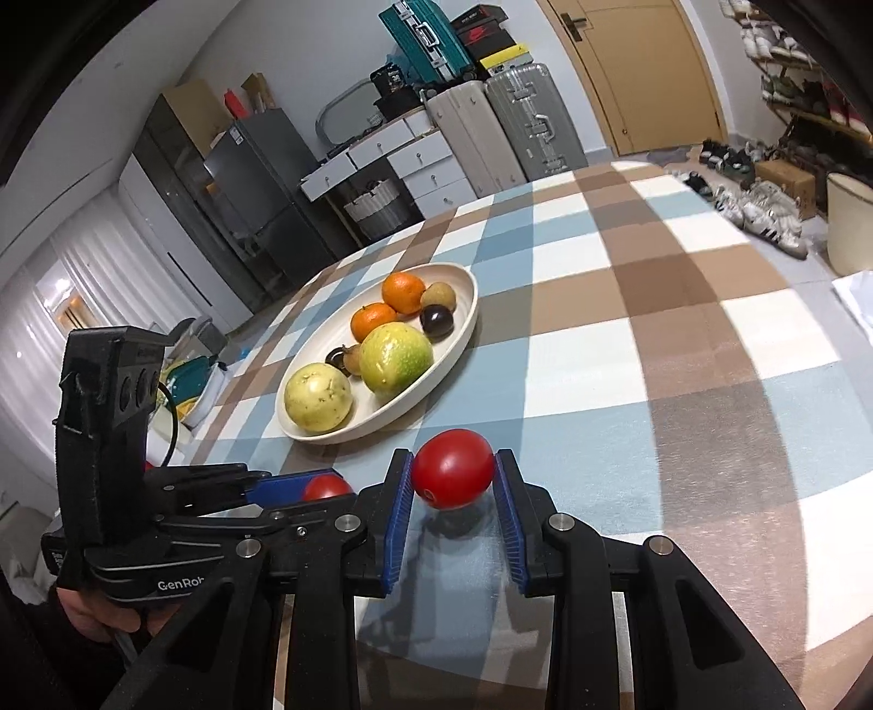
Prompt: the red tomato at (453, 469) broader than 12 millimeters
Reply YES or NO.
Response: YES

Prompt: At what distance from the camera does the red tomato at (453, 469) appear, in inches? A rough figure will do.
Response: Maybe 4 inches.

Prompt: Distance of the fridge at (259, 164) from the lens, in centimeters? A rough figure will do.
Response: That's 159 centimeters.

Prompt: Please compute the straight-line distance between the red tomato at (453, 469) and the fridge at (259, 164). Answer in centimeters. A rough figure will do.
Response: Somewhere around 242 centimeters.

